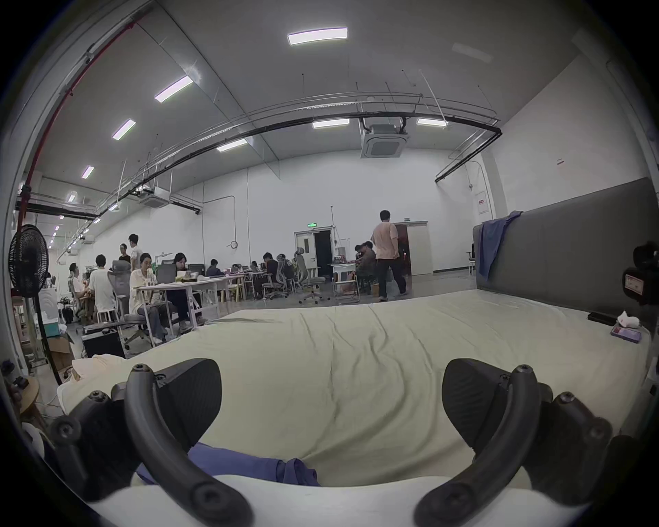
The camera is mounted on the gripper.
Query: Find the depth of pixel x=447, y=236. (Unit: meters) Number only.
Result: 6.85
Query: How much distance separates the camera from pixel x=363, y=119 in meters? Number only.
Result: 3.38
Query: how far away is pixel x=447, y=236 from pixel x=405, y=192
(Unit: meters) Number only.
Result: 2.43
